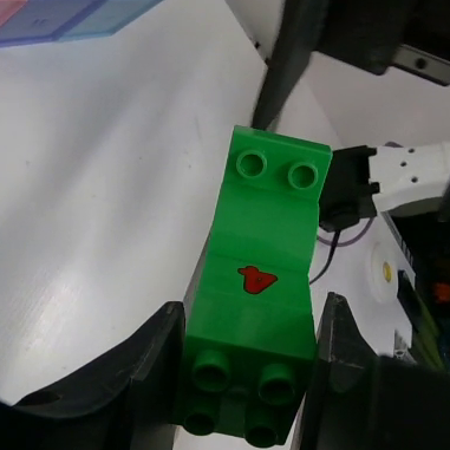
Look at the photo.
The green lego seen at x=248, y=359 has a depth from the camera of 11 cm.
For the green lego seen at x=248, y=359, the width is 3 cm.
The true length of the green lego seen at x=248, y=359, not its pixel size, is 9 cm.
